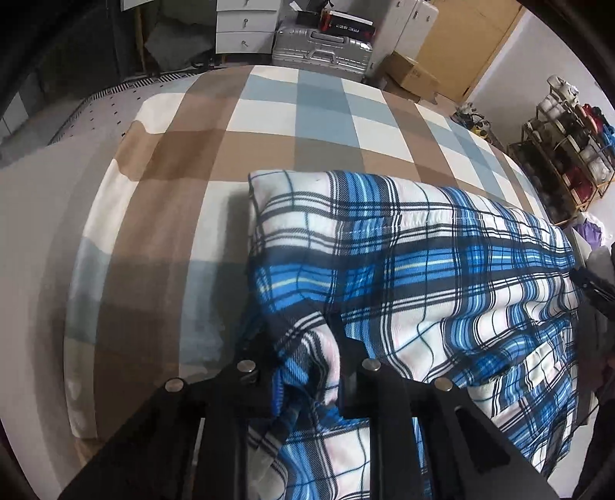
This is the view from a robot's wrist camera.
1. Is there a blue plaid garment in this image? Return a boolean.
True
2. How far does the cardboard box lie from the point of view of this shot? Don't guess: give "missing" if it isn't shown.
About 715 millimetres
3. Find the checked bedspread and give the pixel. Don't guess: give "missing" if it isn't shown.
(192, 162)
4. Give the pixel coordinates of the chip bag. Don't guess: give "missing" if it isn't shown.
missing
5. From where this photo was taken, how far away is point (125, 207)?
About 117 millimetres
